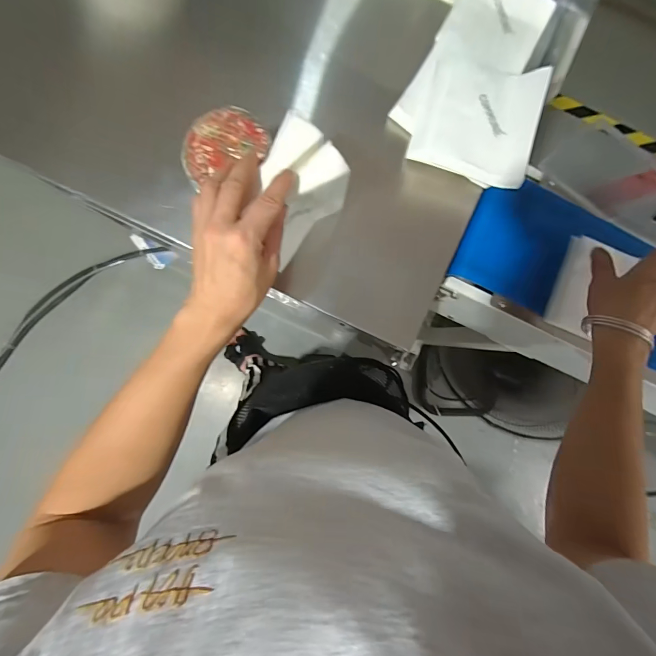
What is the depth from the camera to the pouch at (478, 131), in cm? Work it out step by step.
Edge pixels: (544, 66), (511, 189)
Physical span across the view ≈ 14.8 cm
Span in the image = √((544 − 511)² + (189 − 66)²) = 127 px
Focal length ≈ 370 px
Distance from the camera = focal length × physical span / span in the image = 370 × 14.8 / 127 = 43.1 cm
